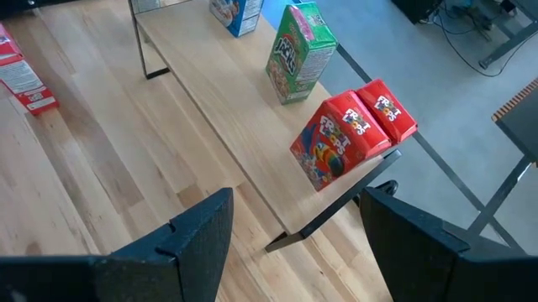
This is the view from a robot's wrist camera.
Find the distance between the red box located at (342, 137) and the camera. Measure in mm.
286mm.
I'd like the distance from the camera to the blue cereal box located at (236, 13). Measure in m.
0.412m.
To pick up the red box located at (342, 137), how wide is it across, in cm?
7.1cm.
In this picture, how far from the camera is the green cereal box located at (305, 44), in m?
0.317m.
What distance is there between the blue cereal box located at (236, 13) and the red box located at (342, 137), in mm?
267mm.
